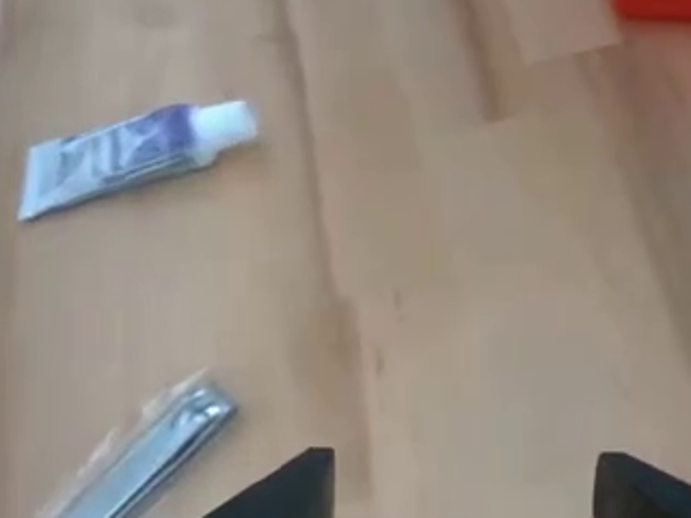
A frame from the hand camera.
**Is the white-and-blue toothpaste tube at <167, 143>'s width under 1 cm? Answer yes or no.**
No

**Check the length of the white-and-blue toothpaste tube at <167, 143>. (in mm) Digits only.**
98

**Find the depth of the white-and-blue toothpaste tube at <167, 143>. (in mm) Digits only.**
273

